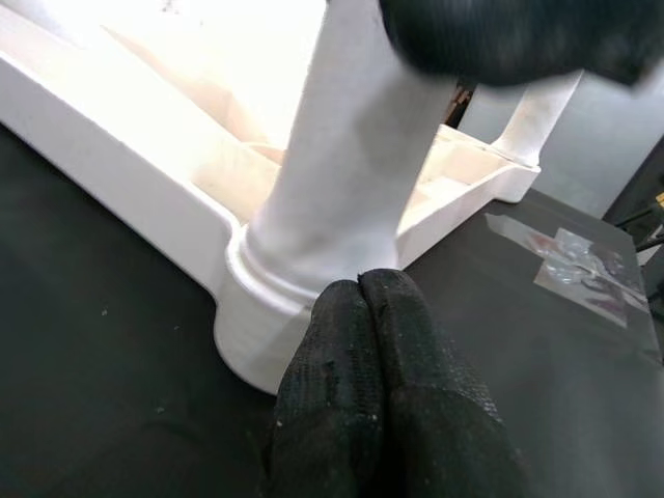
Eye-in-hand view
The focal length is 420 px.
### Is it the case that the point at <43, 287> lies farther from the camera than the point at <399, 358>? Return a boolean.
true

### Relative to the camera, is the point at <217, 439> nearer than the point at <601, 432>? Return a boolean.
true

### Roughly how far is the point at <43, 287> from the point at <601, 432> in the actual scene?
Close to 21.3 centimetres.

